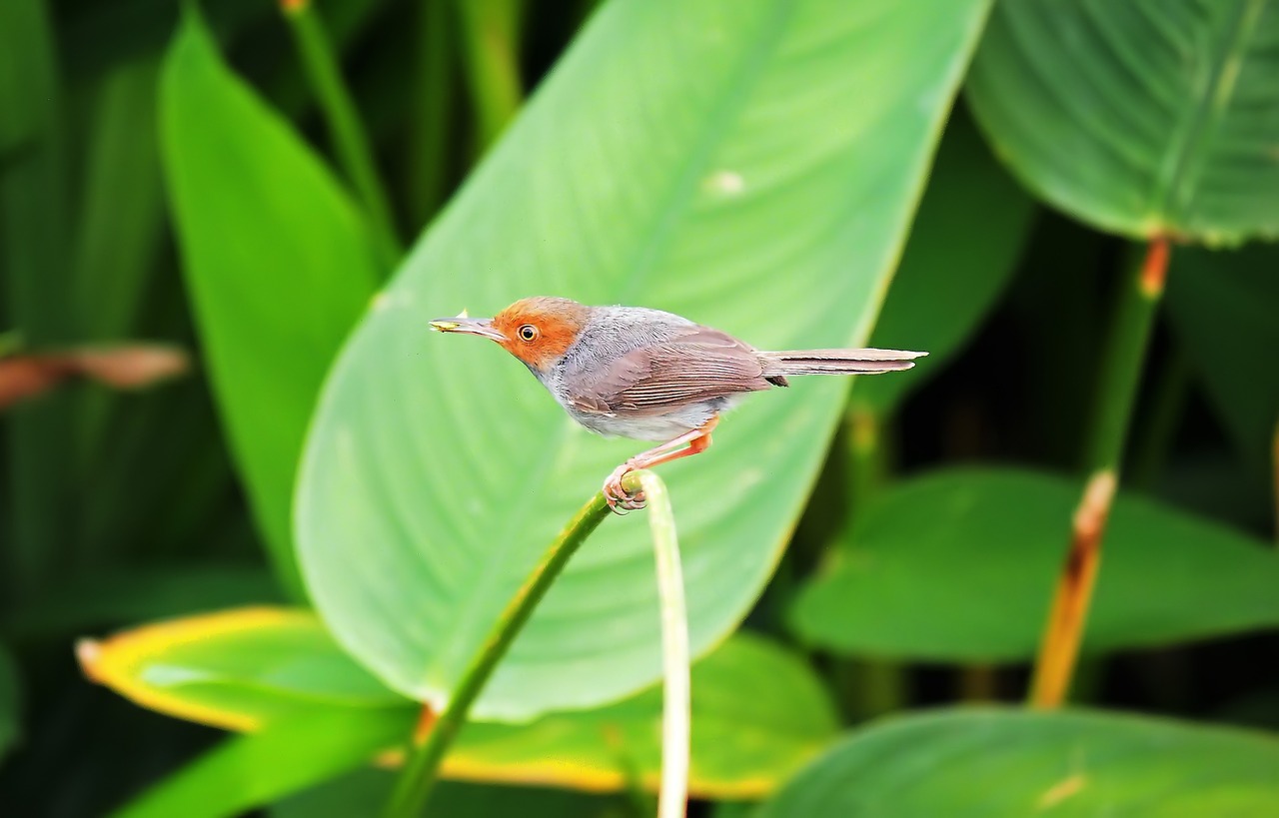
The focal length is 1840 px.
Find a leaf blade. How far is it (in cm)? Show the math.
Pixel: (257, 268)
Opposite edges: (191, 12), (298, 594)
Span in the image = sqrt((298 - 191)^2 + (594 - 12)^2) = 592 px
Actual span: about 18.9 cm
Depth = focal length * actual span / span in the image = 1840 * 18.9 / 592 = 58.7 cm
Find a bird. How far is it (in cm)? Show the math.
Pixel: (652, 373)
Opposite edges: (430, 323), (913, 365)
Span in the image = sqrt((913 - 430)^2 + (365 - 323)^2) = 485 px
Actual span: about 9.9 cm
Depth = focal length * actual span / span in the image = 1840 * 9.9 / 485 = 37.6 cm
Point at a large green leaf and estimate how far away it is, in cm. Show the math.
Pixel: (554, 746)
Opposite edges: (83, 659), (825, 741)
Span in the image = sqrt((825 - 83)^2 + (741 - 659)^2) = 747 px
Actual span: about 23.0 cm
Depth = focal length * actual span / span in the image = 1840 * 23.0 / 747 = 56.7 cm
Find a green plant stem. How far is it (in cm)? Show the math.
Pixel: (1099, 474)
Opposite edges: (1045, 704), (1156, 237)
Span in the image = sqrt((1156 - 1045)^2 + (704 - 237)^2) = 480 px
Actual span: about 14.9 cm
Depth = focal length * actual span / span in the image = 1840 * 14.9 / 480 = 57.1 cm
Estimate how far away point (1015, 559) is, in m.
0.65
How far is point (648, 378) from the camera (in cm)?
37.6
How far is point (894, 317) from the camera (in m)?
0.66
